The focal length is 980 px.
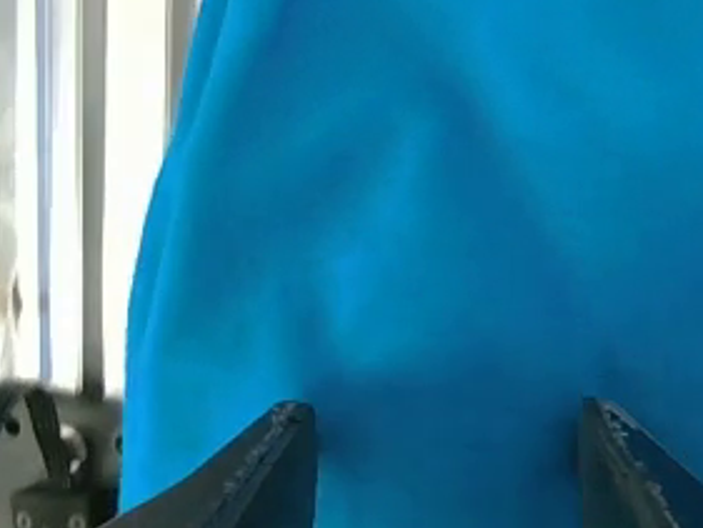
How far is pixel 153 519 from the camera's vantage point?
0.099 metres

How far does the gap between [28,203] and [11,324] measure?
3.8 centimetres

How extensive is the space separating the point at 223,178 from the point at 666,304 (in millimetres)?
77

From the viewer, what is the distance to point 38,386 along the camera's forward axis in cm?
30.2

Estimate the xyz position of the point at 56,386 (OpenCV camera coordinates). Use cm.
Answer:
(-8.9, 3.7, 30.3)

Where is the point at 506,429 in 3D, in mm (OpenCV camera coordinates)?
(27, 29, 168)

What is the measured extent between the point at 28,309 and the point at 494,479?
18.6 centimetres

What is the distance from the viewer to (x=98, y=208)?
0.964ft

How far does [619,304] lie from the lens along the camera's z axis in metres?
0.159

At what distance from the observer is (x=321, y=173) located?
6.60 inches

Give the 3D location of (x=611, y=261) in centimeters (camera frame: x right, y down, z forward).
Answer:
(4.3, 0.0, 15.8)

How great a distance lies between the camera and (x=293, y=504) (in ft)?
0.425

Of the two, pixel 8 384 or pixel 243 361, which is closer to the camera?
pixel 243 361

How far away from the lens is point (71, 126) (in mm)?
295

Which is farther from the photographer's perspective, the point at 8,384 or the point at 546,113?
the point at 8,384

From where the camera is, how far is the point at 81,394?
296 mm

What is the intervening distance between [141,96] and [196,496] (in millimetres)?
199

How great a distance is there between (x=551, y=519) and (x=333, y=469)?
0.131 ft

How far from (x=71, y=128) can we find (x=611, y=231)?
0.188 meters

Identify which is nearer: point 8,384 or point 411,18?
point 411,18

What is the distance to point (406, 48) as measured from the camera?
0.537ft
